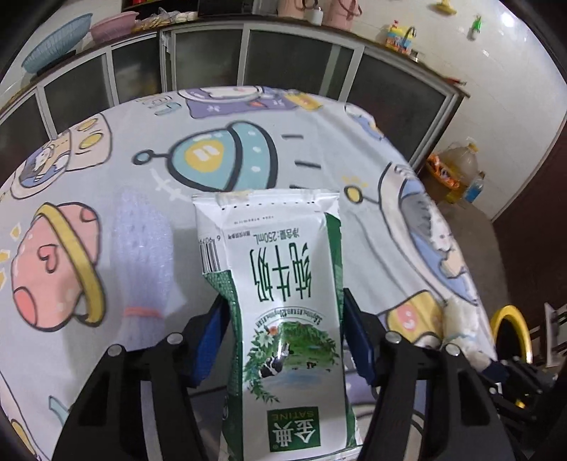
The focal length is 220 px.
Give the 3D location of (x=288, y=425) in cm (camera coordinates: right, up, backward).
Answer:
(0.2, -8.6, -7.5)

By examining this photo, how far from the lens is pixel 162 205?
0.565ft

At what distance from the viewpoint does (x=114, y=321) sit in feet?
0.369

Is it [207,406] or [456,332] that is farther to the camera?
[456,332]

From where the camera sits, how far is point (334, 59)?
2.349ft

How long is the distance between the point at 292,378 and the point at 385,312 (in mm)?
105

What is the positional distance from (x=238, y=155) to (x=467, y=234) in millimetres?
1597

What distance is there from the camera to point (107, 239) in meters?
0.143

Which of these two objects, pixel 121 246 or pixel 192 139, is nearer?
pixel 121 246

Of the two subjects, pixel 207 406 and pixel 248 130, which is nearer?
pixel 207 406

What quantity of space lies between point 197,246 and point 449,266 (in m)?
0.260

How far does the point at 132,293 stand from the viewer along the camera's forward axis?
127 mm

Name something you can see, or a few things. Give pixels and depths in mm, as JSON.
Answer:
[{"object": "table", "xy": [319, 133], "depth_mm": 284}]

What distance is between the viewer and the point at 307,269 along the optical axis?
102 millimetres

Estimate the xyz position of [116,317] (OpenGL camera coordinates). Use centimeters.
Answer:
(-11.9, -5.4, -11.4)

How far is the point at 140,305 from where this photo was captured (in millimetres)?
125

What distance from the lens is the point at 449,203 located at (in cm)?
125.5

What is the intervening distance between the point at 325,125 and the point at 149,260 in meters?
0.302
